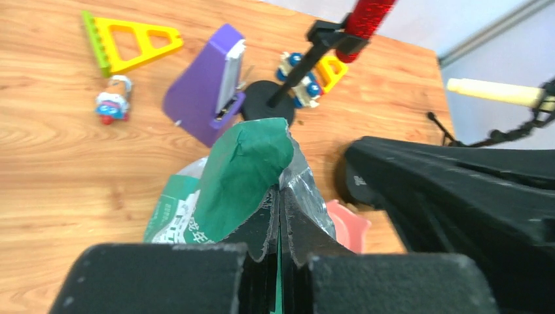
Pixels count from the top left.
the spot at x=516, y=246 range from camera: 3.6 in
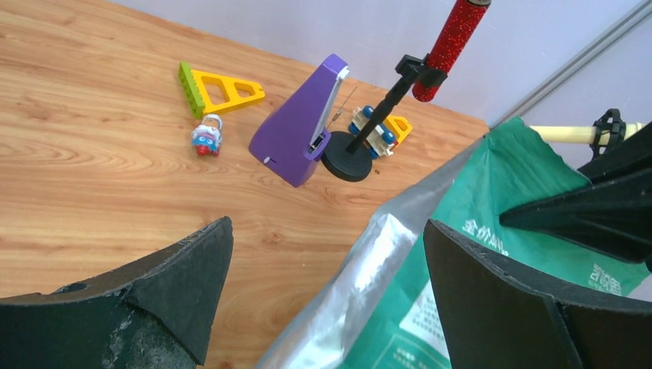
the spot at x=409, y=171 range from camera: 27.8 in
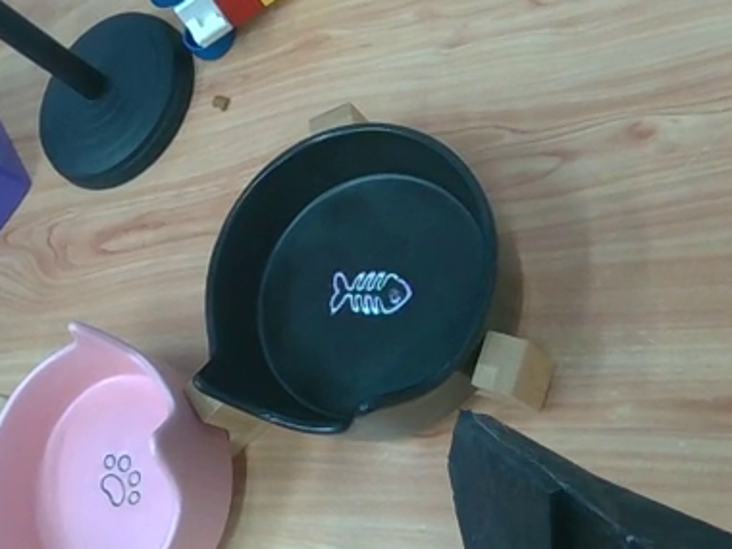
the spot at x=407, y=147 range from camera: 13.6 in
